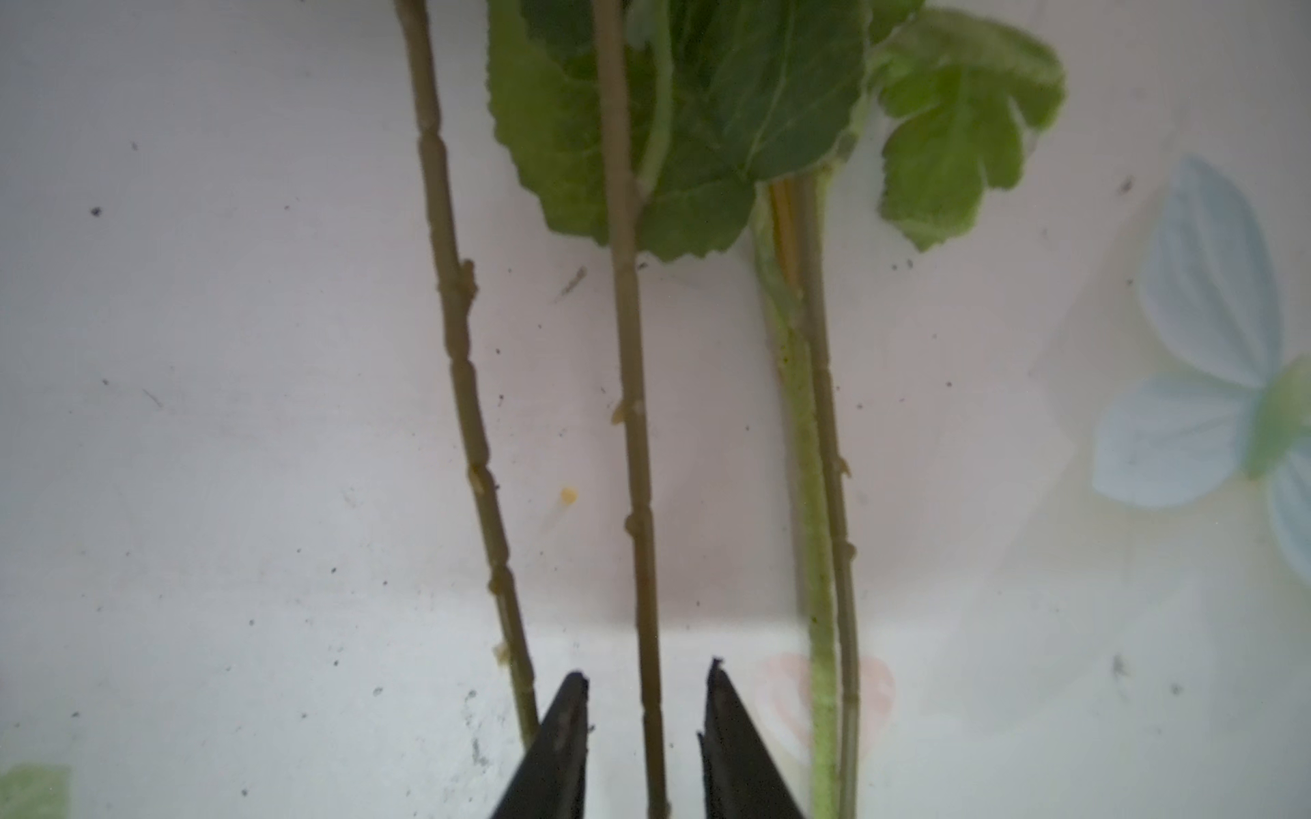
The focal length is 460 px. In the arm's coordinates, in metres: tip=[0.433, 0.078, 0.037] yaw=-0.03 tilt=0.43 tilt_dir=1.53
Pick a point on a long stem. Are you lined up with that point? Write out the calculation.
Long stem: at (526, 703)
Going straight down, the gripper lands at: (645, 628)
Error right in the image ~ -0.032 m
Error up in the image ~ -0.019 m
Image right, in the arm's axes = (cos(yaw), sin(yaw)) = (cos(-0.03), sin(-0.03)) = (1.000, -0.030)
Image up, in the arm's axes = (-sin(yaw), cos(yaw)) = (0.030, 1.000)
Move = error right * image right + error up * image up = -0.032 * (1.000, -0.030) + (-0.019) * (0.030, 1.000) = (-0.033, -0.018) m
New position = tip + move = (0.433, 0.078) + (-0.033, -0.018) = (0.400, 0.060) m
Distance to move = sqrt((-0.033)**2 + (-0.018)**2) = 0.038 m
Lined up (within 0.02 m)? 0.038 >= 0.02, so no
